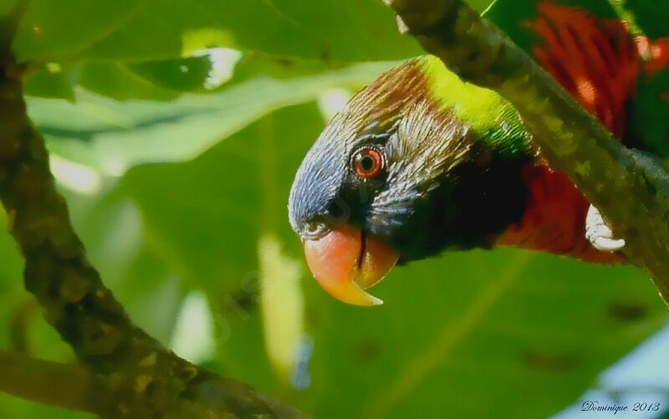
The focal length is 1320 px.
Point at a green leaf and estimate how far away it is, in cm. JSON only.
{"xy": [171, 120], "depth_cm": 32.3}
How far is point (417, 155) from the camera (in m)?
0.357
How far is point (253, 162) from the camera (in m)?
0.342
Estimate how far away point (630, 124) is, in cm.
34.8
